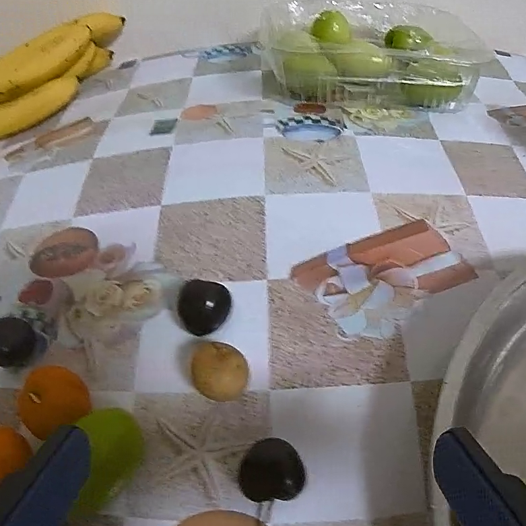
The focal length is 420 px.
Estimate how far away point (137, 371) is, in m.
0.200
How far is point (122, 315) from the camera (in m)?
0.217
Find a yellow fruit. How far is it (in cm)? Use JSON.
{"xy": [43, 58], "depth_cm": 30.8}
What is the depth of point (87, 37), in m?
0.322
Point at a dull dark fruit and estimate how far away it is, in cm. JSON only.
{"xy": [204, 304], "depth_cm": 19.3}
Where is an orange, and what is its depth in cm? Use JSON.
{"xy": [54, 398], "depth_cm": 16.6}
